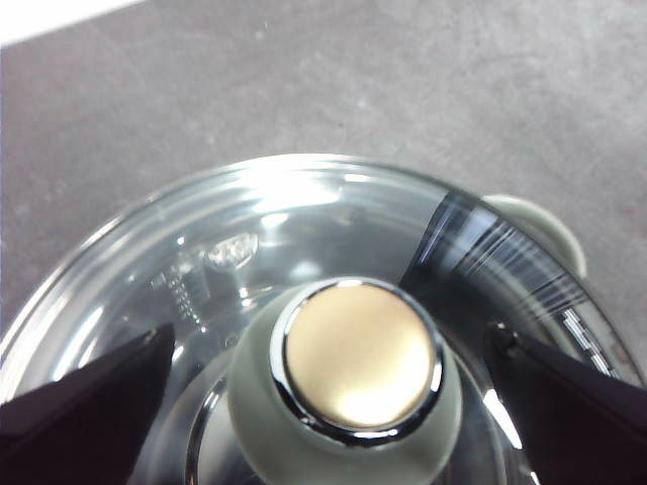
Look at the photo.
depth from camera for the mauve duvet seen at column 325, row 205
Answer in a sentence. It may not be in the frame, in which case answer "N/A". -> N/A
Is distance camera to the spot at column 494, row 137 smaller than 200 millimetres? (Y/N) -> N
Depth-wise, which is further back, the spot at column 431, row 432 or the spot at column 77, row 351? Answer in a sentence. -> The more distant is the spot at column 77, row 351.
